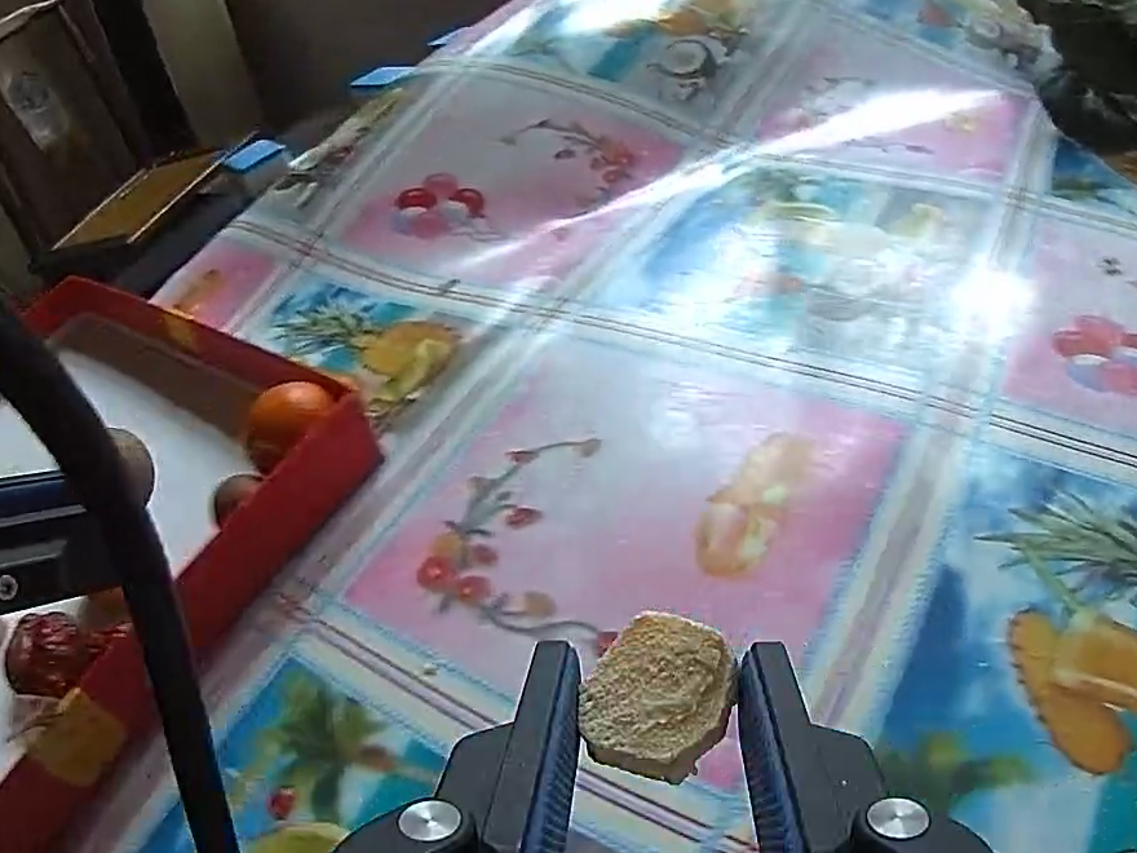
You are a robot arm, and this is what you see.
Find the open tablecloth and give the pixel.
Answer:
(x=897, y=353)
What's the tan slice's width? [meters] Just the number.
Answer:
0.022
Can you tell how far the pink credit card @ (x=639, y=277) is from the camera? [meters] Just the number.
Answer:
not visible
